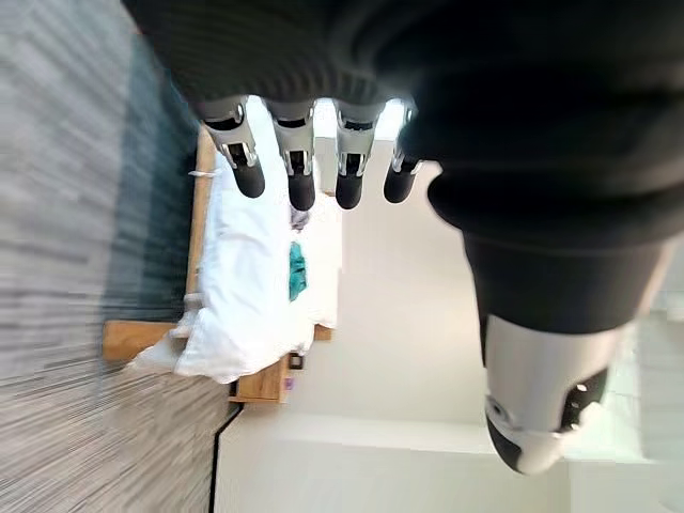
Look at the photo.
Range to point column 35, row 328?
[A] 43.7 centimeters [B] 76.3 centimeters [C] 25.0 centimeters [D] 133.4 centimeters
B
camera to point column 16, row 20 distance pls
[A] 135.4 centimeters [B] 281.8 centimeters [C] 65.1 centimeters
C
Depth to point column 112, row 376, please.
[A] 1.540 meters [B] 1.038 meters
B
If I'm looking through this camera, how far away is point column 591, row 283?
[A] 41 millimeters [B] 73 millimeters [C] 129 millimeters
B
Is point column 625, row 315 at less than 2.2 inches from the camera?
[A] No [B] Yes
A
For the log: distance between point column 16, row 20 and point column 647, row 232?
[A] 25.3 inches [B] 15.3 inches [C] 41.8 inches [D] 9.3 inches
C
